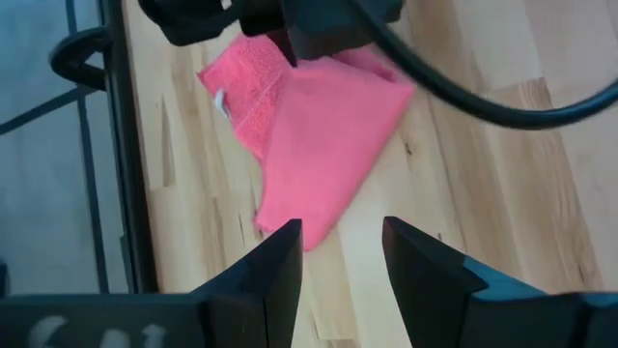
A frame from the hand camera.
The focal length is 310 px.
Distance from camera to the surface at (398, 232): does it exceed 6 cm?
yes
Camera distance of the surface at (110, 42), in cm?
About 37.1 cm from the camera.
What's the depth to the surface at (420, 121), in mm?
Depth: 254 mm.
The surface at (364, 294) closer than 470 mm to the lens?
yes
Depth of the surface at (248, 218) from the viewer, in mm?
Roughly 313 mm.
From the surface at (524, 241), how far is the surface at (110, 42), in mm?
My estimate is 470 mm.
